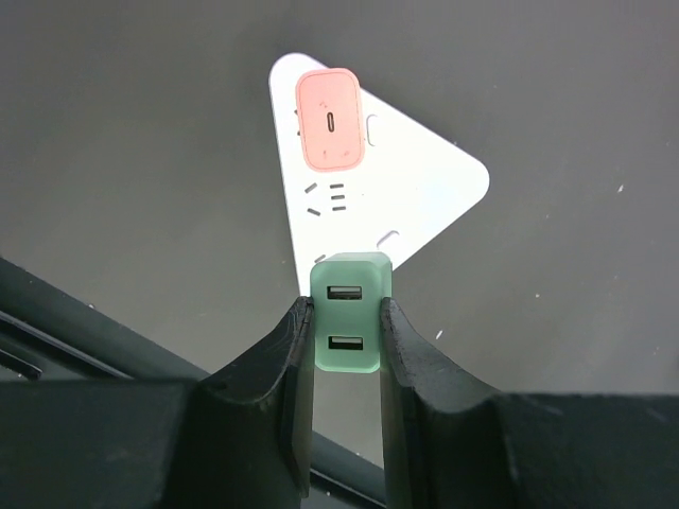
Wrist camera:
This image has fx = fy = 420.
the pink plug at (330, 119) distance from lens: 18 centimeters.
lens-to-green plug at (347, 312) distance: 15 centimeters.
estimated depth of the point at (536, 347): 36 centimeters.
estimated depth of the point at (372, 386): 32 centimeters.
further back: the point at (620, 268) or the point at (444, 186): The point at (620, 268).
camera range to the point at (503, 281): 33 centimeters.
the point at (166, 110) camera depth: 23 centimeters.
